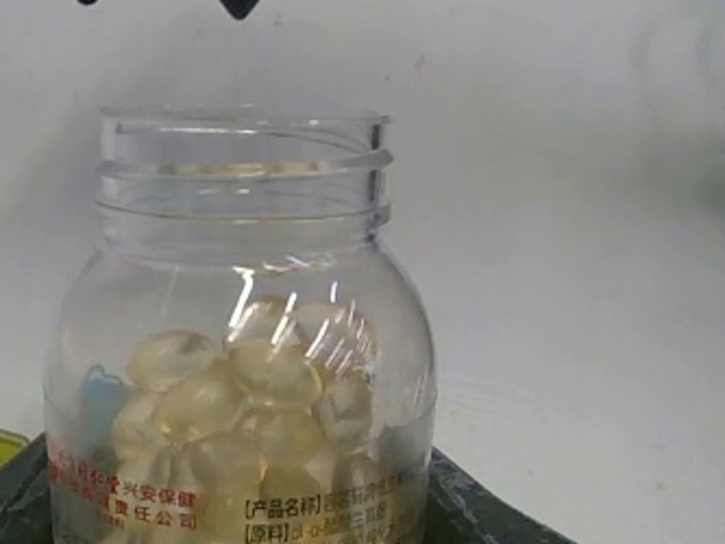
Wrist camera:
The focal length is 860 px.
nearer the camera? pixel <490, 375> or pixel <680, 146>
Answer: pixel <490, 375>
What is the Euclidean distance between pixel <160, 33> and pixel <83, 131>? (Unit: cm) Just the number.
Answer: 10.0
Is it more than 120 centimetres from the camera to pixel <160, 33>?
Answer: no
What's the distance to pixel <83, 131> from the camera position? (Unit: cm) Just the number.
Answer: 45.5
